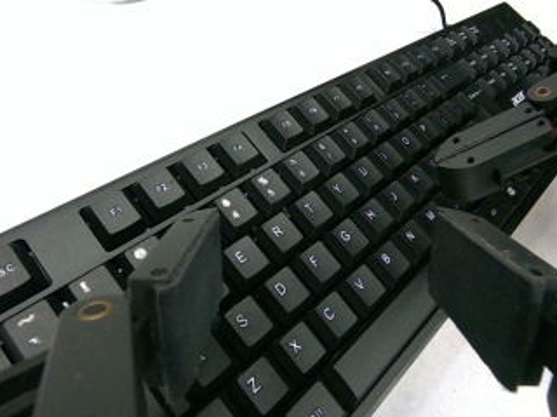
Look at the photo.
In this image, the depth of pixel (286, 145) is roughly 17.6 centimetres.
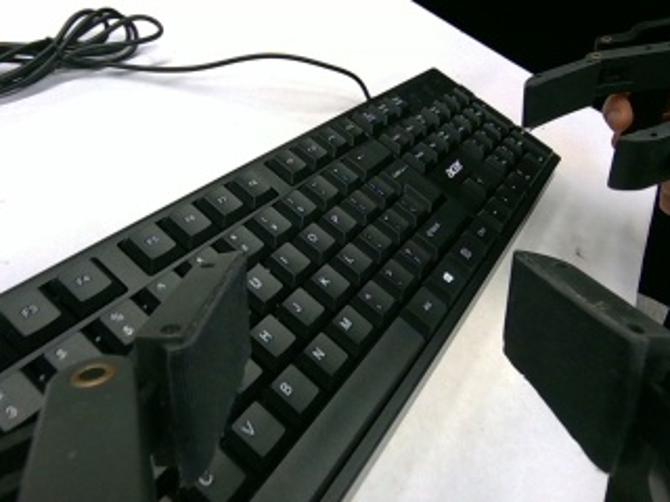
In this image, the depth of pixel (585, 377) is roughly 7.5 centimetres.
